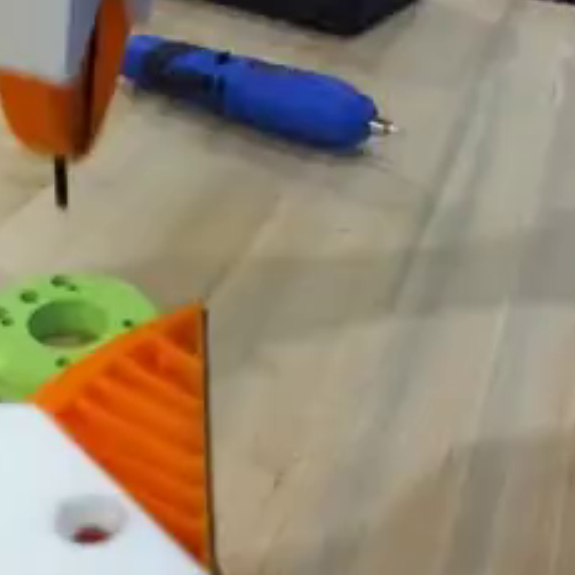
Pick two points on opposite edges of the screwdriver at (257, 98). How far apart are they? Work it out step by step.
Physical size: about 4.4 cm
Edge pixels: (251, 125), (267, 63)
Size in pixels = sqrt((267 - 251)^2 + (125 - 63)^2) = 64 px
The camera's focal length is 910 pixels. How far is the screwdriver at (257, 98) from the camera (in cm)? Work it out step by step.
Distance = focal length * physical size / size in pixels = 910 * 4.4 / 64 = 62.6 cm
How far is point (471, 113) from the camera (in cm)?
67.7
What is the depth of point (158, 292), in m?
0.480
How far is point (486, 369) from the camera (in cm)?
43.9
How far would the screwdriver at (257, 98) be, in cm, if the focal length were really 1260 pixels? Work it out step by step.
Distance = focal length * physical size / size in pixels = 1260 * 4.4 / 64 = 86.6 cm
